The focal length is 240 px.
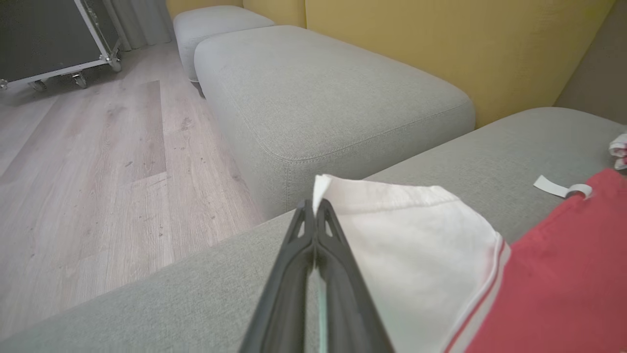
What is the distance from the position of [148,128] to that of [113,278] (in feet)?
2.828

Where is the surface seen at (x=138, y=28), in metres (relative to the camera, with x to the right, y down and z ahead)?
(-1.855, -1.680, 2.442)

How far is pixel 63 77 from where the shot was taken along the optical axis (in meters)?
1.908

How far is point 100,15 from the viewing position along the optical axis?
1821 millimetres

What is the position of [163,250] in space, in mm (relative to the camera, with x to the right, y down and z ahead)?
(-438, 188, 693)

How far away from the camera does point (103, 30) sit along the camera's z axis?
1.746 metres

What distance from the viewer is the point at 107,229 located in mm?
752

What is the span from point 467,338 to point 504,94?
64.4 cm

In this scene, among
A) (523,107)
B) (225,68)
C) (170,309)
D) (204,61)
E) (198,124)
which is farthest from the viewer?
(198,124)

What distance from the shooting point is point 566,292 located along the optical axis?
0.614 feet

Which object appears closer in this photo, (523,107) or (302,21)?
(523,107)

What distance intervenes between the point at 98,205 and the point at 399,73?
3.558 feet

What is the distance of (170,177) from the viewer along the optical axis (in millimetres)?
929

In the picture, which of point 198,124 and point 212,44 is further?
point 198,124

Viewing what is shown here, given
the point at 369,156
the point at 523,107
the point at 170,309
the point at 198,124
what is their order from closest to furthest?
the point at 170,309
the point at 369,156
the point at 523,107
the point at 198,124

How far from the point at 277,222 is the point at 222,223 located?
0.522 m

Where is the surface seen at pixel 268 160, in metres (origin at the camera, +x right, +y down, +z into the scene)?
(-0.086, -0.050, 0.461)

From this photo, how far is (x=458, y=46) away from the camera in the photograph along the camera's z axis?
618 mm

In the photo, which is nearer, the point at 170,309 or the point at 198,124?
the point at 170,309

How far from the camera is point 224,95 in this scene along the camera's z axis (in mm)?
682

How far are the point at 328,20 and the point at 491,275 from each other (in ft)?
4.058

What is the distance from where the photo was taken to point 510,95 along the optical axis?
0.575 metres

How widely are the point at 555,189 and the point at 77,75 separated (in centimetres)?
260.0
